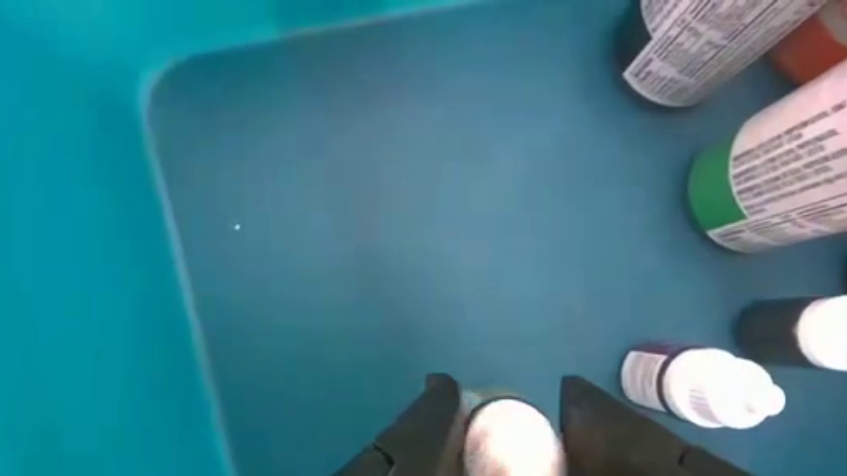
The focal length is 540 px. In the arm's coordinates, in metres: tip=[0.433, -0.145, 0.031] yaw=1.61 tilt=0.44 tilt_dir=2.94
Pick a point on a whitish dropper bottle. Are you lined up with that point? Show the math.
Whitish dropper bottle: pixel (511, 456)
Going straight down, the gripper lands at: (511, 393)
Offset right in the image ≈ -0.003 m
Offset up in the image ≈ -0.008 m
Image right, in the arm's axes = (cos(yaw), sin(yaw)) = (cos(1.61), sin(1.61)) = (-0.039, 0.999)
Image up, in the arm's axes = (-sin(yaw), cos(yaw)) = (-0.999, -0.039)
Move = offset right × image right + offset up × image up = -0.003 × (-0.039, 0.999) + (-0.008) × (-0.999, -0.039) = (0.008, -0.003) m
Goal = tip + move = (0.433, -0.145) + (0.008, -0.003) = (0.441, -0.148) m
Length of the move = √(0.008² + (-0.003)²) = 0.009 m
Lined up (within 0.02 m)? 0.009 < 0.02, so yes
